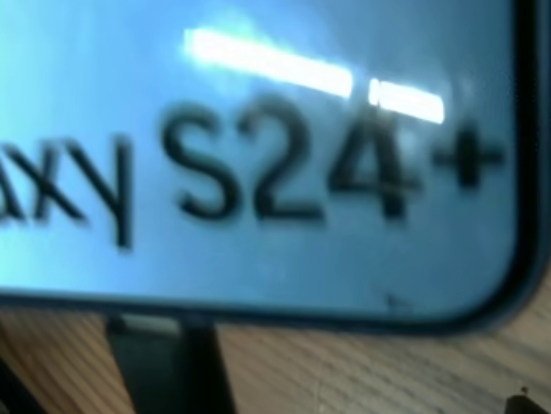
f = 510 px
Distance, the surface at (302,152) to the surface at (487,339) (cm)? 17.0
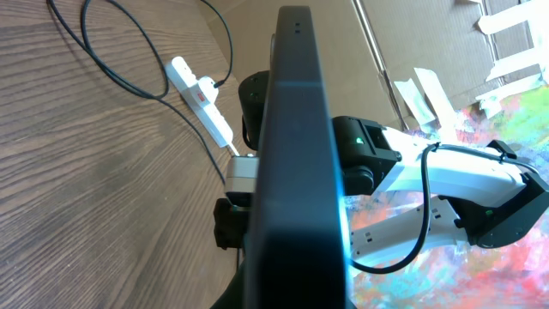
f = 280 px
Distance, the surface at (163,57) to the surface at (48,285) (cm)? 44.2
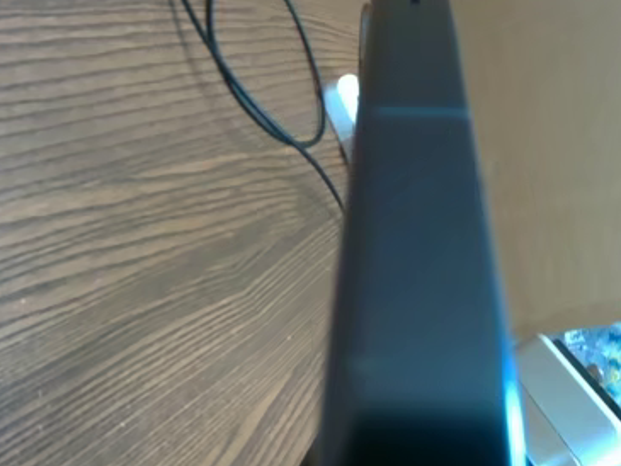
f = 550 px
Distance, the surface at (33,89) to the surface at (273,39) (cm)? 26.8
